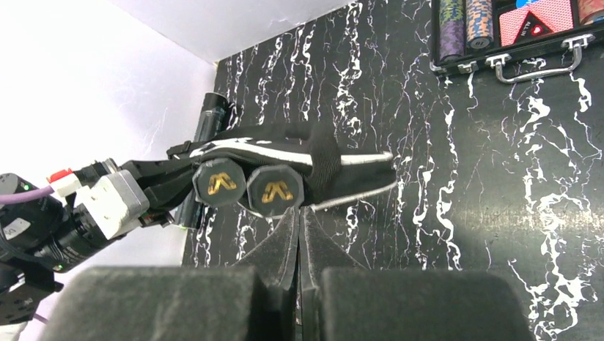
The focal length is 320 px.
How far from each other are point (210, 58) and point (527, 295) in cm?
104.2

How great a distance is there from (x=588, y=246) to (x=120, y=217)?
0.54m

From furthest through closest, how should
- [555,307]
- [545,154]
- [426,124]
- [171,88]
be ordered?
[171,88], [426,124], [545,154], [555,307]

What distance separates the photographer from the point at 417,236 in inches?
20.84

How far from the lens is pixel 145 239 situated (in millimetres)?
885

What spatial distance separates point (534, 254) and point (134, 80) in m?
0.99

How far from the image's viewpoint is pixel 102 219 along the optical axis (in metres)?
0.28

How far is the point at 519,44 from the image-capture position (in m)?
0.47

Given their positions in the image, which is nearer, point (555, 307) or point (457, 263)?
point (555, 307)

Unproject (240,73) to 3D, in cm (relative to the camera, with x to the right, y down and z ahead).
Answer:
(-19.0, -29.8, 97.3)

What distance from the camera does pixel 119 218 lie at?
0.28m

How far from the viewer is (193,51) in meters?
1.04

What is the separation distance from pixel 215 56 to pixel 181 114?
227mm

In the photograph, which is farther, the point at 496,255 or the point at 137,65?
the point at 137,65

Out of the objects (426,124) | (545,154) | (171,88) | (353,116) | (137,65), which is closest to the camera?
(545,154)

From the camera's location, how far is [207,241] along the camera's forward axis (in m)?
0.86

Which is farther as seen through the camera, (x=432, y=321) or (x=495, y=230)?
(x=495, y=230)

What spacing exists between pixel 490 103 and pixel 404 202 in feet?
0.70

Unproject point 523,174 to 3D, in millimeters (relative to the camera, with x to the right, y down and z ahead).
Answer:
(326, 6, 460)

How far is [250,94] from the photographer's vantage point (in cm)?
91.4

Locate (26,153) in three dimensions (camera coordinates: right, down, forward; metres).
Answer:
(-0.607, -0.038, 0.691)

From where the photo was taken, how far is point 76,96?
775mm

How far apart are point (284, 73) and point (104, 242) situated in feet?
2.08
